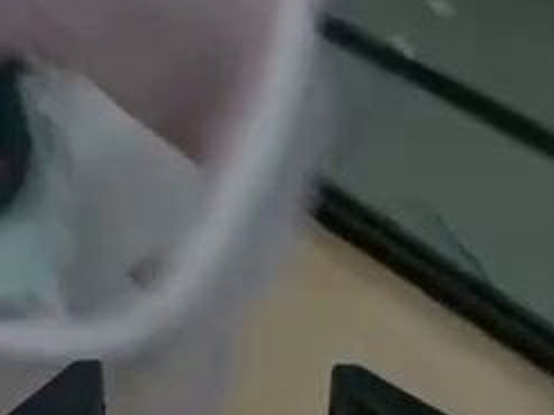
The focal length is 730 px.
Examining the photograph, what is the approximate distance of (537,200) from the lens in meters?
1.647

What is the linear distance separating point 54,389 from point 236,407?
0.364 metres

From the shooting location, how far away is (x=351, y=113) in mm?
1736

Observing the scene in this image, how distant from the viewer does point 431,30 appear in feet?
6.325

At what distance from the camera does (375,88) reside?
5.868 ft

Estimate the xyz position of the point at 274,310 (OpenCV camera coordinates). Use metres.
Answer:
(-0.003, 0.069, 0.488)

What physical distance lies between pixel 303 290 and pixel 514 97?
145.2cm

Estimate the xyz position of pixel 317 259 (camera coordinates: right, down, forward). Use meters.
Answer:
(0.026, 0.037, 0.517)

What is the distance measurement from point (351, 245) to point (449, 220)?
1.102m

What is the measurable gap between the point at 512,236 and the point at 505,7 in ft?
2.334

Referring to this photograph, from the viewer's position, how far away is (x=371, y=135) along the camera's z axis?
170.2cm

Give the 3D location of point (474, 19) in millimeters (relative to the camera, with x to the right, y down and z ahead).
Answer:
(481, -467, 1970)

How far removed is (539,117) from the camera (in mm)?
1790

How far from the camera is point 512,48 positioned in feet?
6.292

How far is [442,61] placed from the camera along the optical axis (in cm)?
186.7

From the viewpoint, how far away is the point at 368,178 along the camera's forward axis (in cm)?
162.6
